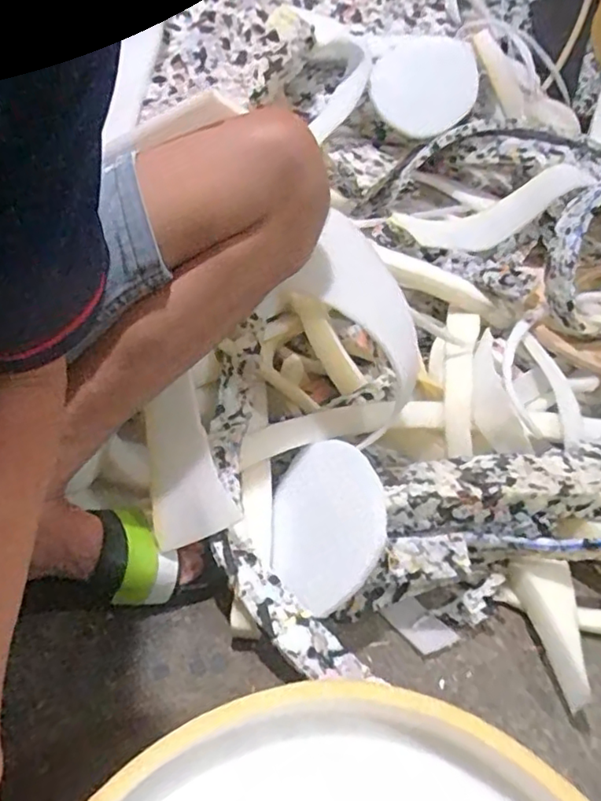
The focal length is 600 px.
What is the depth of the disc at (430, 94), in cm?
87.6
